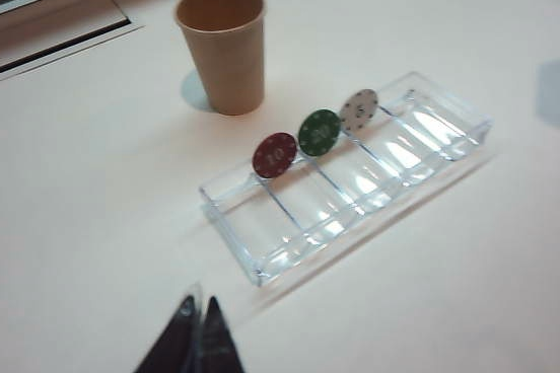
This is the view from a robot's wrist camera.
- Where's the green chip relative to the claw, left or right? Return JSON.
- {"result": "right"}
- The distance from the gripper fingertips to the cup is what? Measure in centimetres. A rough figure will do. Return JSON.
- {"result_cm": 27}
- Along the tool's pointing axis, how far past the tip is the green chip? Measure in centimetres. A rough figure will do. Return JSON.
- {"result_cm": 24}
